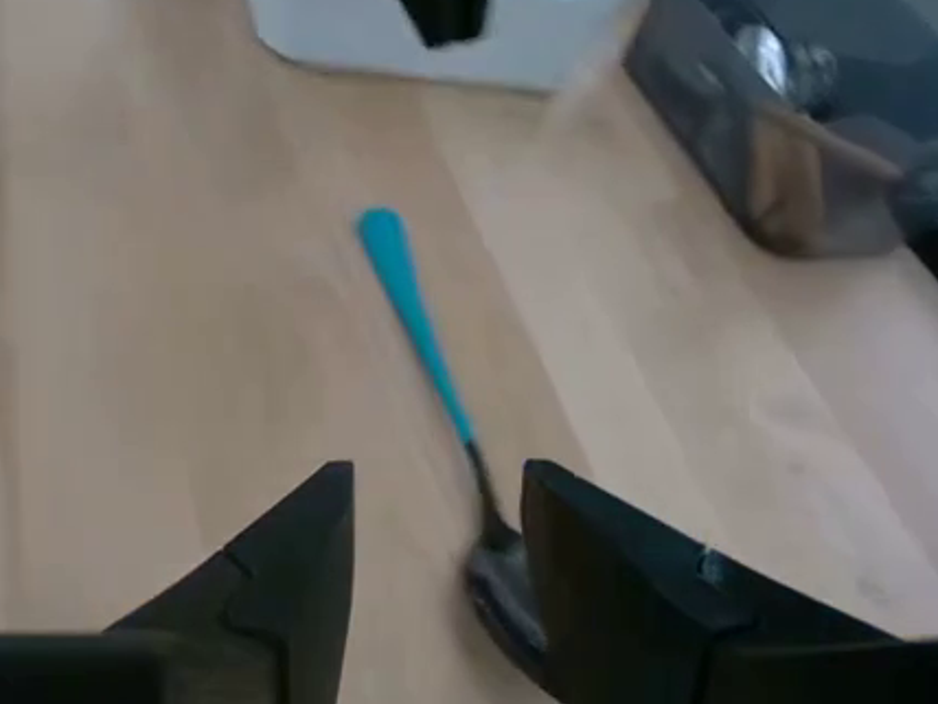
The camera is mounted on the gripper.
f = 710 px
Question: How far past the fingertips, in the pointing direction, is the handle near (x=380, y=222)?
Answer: About 20.1 centimetres.

